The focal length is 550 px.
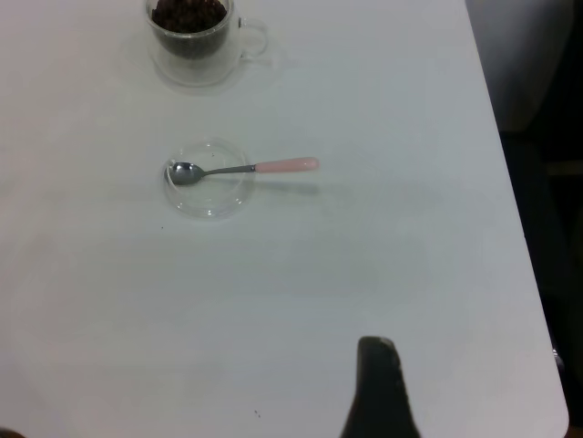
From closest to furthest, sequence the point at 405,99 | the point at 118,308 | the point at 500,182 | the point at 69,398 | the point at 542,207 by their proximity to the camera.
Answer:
1. the point at 69,398
2. the point at 118,308
3. the point at 500,182
4. the point at 405,99
5. the point at 542,207

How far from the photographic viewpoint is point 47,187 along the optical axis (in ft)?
1.702

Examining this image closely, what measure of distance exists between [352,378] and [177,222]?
208mm

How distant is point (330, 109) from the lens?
22.72 inches

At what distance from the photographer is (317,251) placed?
50.1 cm

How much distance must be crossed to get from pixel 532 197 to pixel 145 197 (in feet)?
1.746

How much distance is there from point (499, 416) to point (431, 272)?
0.128 meters

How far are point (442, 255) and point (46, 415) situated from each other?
0.354m

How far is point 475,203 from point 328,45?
0.241 m

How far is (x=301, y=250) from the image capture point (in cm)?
50.0

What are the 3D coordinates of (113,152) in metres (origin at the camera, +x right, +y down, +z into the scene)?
(-0.168, -0.069, 0.540)

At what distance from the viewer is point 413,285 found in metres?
0.489

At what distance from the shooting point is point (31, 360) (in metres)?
0.445

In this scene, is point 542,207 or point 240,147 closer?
point 240,147

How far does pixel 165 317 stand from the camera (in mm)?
466

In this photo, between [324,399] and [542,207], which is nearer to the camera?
[324,399]

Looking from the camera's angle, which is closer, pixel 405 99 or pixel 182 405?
pixel 182 405

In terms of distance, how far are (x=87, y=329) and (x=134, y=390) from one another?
2.56 inches

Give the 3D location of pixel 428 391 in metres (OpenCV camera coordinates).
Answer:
(0.113, 0.133, 0.447)

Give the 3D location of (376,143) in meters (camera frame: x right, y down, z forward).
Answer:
(0.091, -0.081, 0.559)

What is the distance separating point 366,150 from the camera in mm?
555

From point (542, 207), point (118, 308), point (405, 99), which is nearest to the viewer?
point (118, 308)

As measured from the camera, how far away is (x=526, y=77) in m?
0.910
